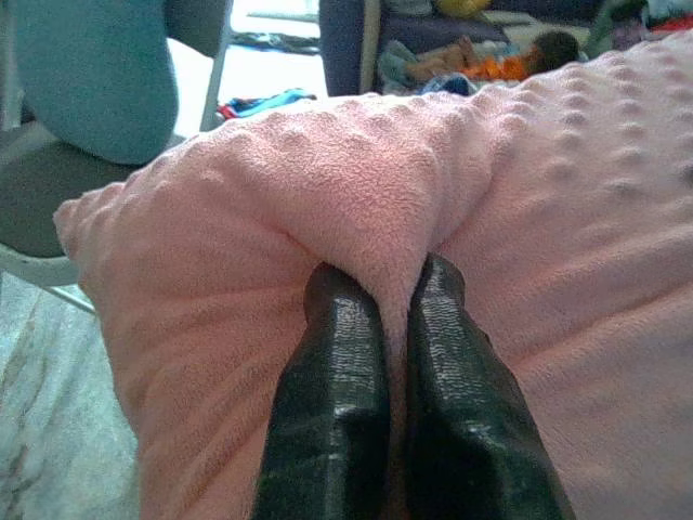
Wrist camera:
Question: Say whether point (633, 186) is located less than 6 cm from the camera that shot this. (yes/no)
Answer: no

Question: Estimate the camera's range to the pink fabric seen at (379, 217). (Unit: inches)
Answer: 3.3

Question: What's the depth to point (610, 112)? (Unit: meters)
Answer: 0.156

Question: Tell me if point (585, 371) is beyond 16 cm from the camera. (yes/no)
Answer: no

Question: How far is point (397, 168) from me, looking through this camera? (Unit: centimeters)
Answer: 9.6

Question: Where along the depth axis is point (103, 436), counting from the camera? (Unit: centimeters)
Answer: 78.2

